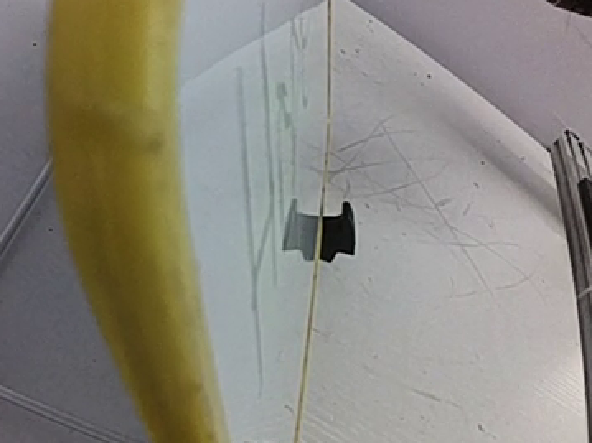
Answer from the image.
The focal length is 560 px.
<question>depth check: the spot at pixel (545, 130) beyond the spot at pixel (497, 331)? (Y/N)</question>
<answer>Y.</answer>
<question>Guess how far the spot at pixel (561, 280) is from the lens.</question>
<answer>Depth: 47.6 centimeters.</answer>
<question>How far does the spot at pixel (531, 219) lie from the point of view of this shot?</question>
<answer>That's 52.4 centimeters.</answer>
